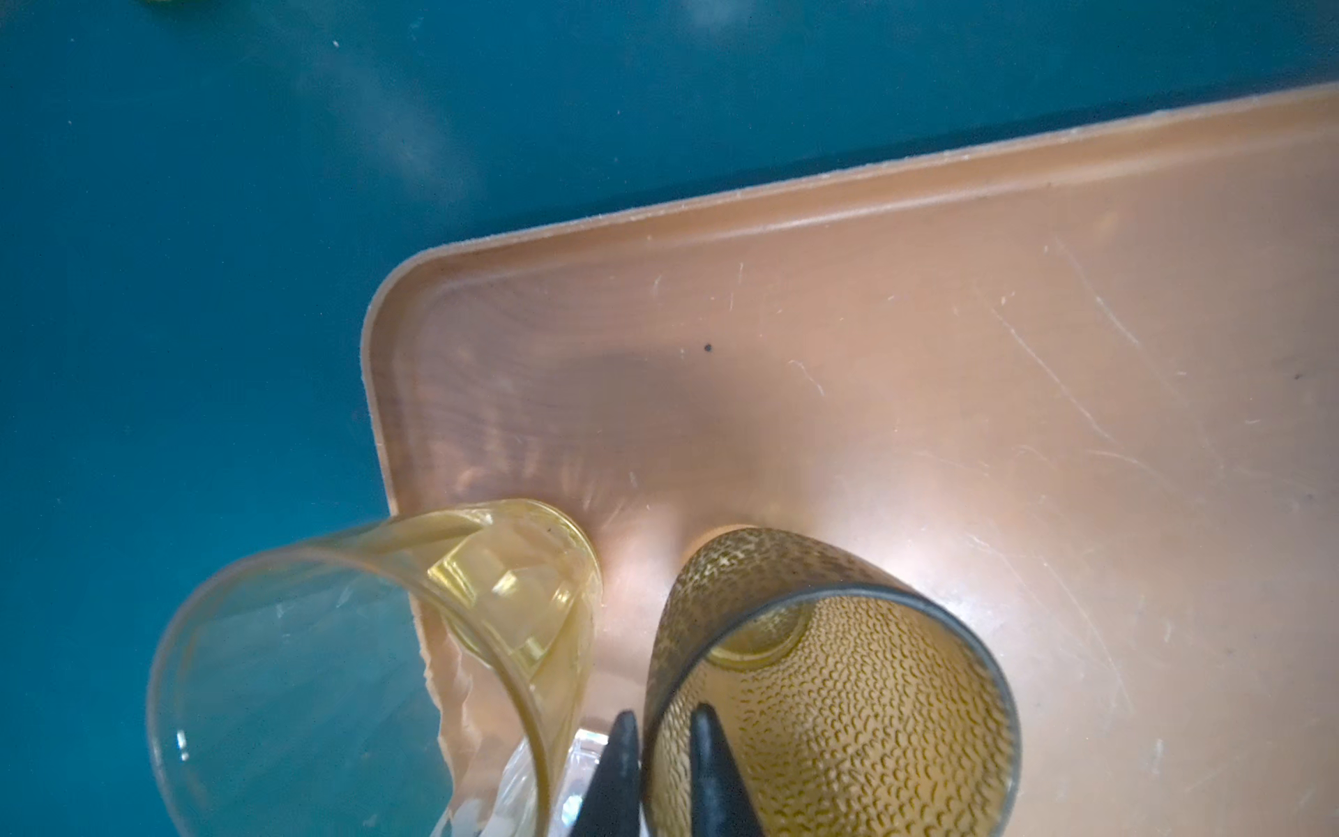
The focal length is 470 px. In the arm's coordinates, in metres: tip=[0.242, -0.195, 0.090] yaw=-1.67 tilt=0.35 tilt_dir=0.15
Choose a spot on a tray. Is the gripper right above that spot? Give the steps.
Tray: pixel (987, 364)
Where the gripper would land: (674, 584)
Offset right in the picture ≈ 0.099 m
Offset up in the picture ≈ 0.071 m
Picture right, in the arm's axes = (cos(yaw), sin(yaw)) = (cos(-1.67), sin(-1.67)) = (-0.099, -0.995)
Picture up, in the arm's axes = (-sin(yaw), cos(yaw)) = (0.995, -0.099)
Move = offset right × picture right + offset up × picture up = 0.099 × (-0.099, -0.995) + 0.071 × (0.995, -0.099) = (0.061, -0.106) m
New position = tip + move = (0.242, -0.195) + (0.061, -0.106) = (0.303, -0.301) m
Length of the move = √(0.061² + (-0.106)²) = 0.122 m
Lined up (within 0.02 m)? 0.122 ≥ 0.02, so no
